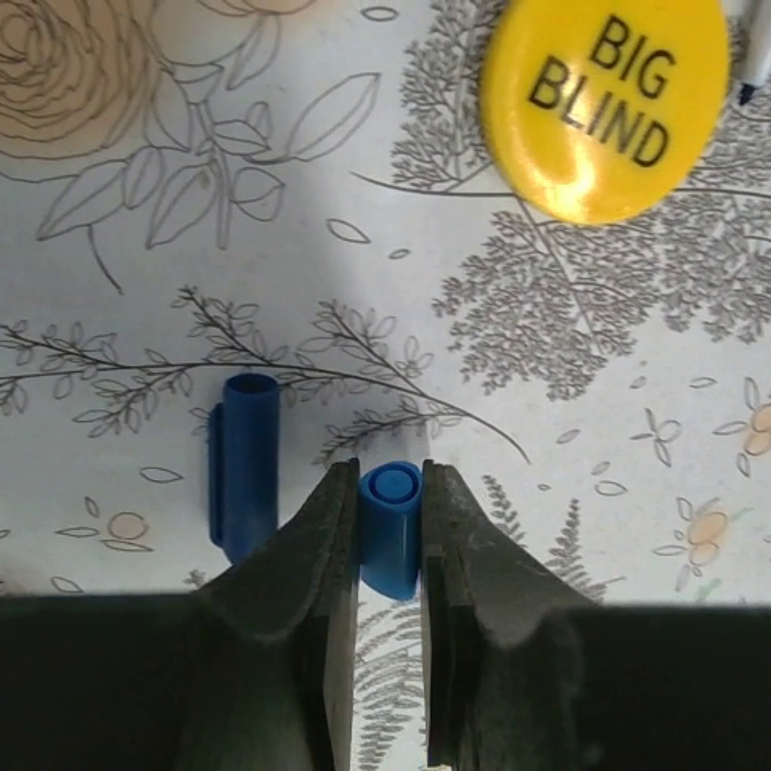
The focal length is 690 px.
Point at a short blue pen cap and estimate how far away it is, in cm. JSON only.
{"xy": [389, 519], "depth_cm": 12.4}
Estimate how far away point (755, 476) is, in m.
0.196
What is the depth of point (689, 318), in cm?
16.3
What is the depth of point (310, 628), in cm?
6.3
